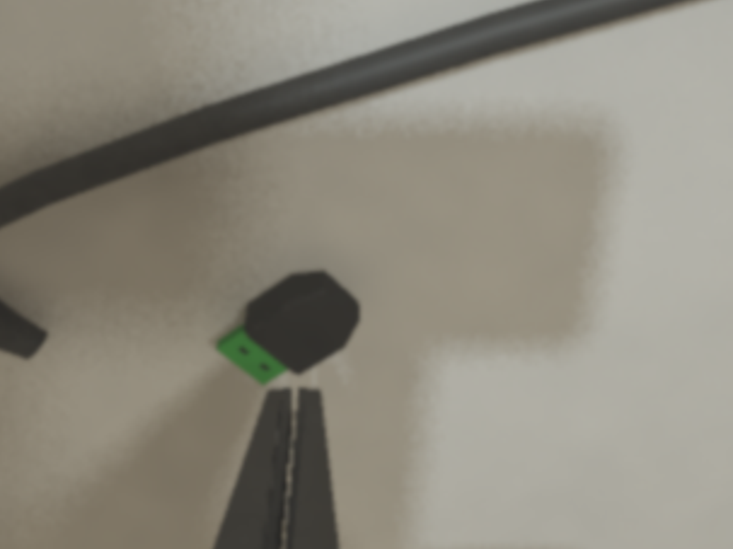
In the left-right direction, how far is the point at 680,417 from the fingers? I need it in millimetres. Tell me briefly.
Roughly 88 mm right.
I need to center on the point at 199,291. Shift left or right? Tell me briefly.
Left, I think.
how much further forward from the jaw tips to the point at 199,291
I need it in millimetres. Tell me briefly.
Approx. 30 mm.
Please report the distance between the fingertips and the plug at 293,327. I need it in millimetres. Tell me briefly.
20 mm.
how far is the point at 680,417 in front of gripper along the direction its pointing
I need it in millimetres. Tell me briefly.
The point at 680,417: 34 mm.
